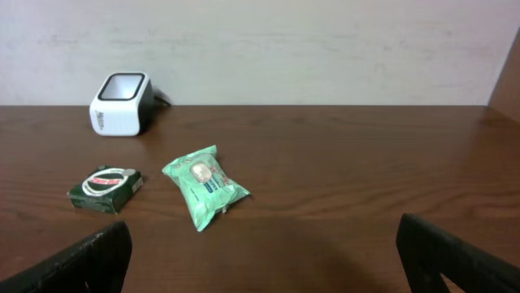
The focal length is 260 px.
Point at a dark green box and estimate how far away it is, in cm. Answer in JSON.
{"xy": [103, 189], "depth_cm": 32.4}
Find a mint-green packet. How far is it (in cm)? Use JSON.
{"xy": [205, 194], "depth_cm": 31.1}
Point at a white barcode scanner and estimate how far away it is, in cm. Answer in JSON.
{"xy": [122, 103], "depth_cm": 46.3}
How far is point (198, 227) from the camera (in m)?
0.299
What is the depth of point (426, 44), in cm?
54.9
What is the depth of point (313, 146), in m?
0.457
